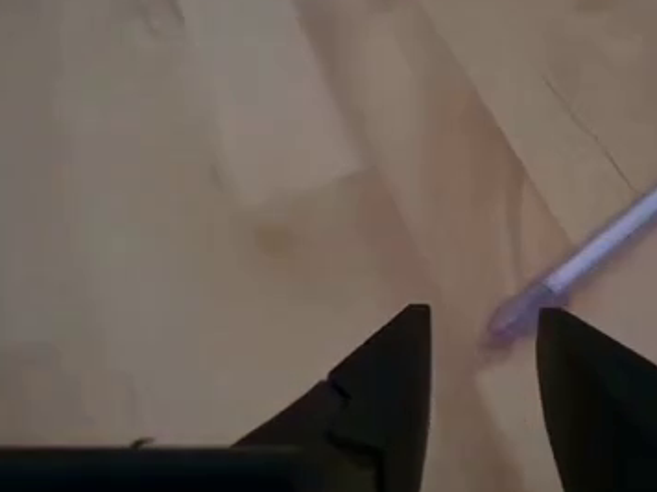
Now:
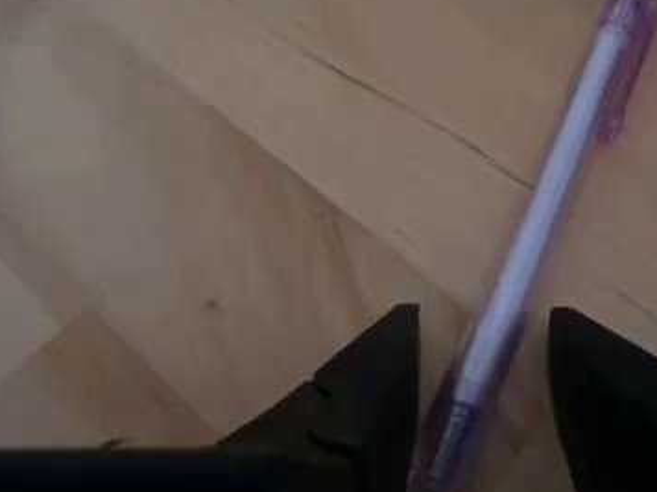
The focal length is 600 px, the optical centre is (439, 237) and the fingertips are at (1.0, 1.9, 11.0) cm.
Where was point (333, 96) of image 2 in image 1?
[547, 110]
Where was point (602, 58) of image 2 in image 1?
out of view
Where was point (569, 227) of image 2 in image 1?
out of view
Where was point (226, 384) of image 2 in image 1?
[438, 252]
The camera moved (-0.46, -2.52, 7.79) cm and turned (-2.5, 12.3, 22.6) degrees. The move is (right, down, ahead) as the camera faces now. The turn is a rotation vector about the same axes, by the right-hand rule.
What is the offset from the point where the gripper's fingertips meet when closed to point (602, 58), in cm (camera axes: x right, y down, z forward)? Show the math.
Same point in image 1: out of view, so can't triangulate
Estimated depth: about 13.0 cm
Right of the camera = (x - centre x) * depth / focal length = (602 - 439) * 13.0 / 600 = 3.5 cm
Down from the camera = (y - centre y) * depth / focal length = (58 - 237) * 13.0 / 600 = -3.9 cm
Offset = (right, down, depth) - fingertips = (3.5, -3.9, 13.0) - (1.0, 1.9, 11.0) = (2.5, -5.8, 2.0) cm
Would closing now pinch that exact spot? no
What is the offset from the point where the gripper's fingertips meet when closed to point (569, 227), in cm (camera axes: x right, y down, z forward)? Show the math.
Same point in image 1: out of view, so can't triangulate
Estimated depth: about 12.0 cm
Right of the camera = (x - centre x) * depth / focal length = (569 - 439) * 12.0 / 600 = 2.6 cm
Down from the camera = (y - centre y) * depth / focal length = (227 - 237) * 12.0 / 600 = -0.2 cm
Offset = (right, down, depth) - fingertips = (2.6, -0.2, 12.0) - (1.0, 1.9, 11.0) = (1.6, -2.1, 1.0) cm
Would closing now pinch that exact spot? no
